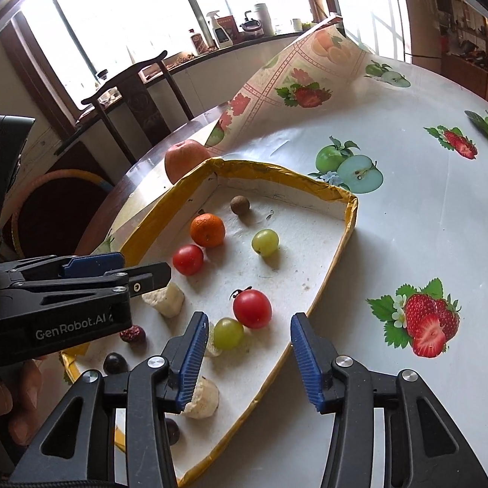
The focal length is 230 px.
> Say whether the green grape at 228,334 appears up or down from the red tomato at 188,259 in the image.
Down
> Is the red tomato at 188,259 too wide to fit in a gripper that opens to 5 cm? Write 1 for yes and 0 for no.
0
